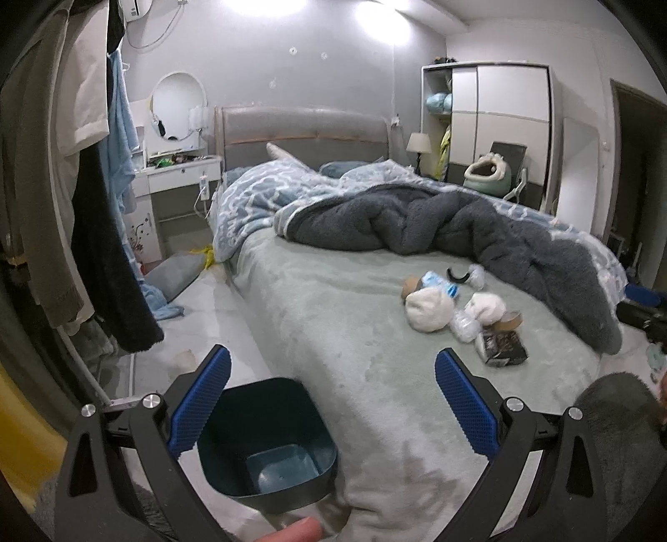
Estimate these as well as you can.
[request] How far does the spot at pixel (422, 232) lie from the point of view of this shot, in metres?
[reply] The spot at pixel (422, 232) sits about 0.582 metres away.
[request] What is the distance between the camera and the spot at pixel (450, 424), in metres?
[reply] Depth: 0.216 metres.
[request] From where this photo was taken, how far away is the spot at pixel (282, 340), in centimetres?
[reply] Somewhere near 48.1 centimetres.
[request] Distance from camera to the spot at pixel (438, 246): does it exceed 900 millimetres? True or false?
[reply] False.
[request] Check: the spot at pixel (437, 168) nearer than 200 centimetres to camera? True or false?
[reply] False.
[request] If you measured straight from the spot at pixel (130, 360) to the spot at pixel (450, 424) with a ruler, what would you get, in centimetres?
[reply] 109.3 centimetres
